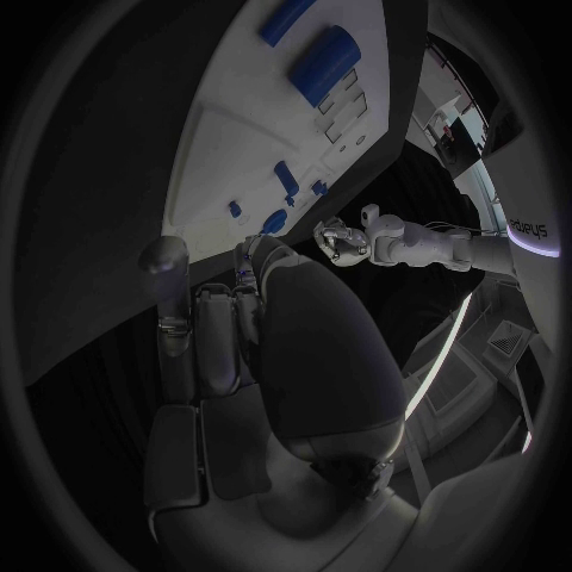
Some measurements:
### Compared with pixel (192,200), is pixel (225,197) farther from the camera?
yes

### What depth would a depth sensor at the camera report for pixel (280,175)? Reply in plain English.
It's 0.179m away.

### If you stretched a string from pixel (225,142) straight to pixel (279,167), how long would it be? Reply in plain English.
I'd say 0.083m.

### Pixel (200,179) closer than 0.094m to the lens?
no

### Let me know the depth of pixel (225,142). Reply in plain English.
It's 0.110m away.

